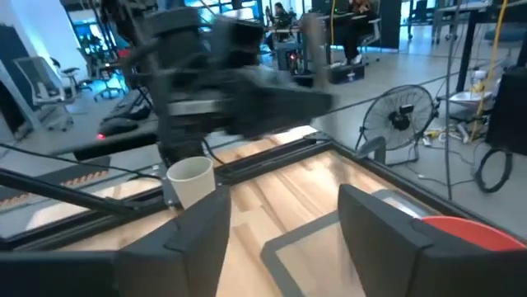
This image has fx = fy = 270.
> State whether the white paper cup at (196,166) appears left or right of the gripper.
left
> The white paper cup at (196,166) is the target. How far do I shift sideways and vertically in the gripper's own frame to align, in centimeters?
13.8 left and 15.7 down
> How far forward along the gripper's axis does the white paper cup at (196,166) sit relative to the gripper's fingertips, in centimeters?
38.1
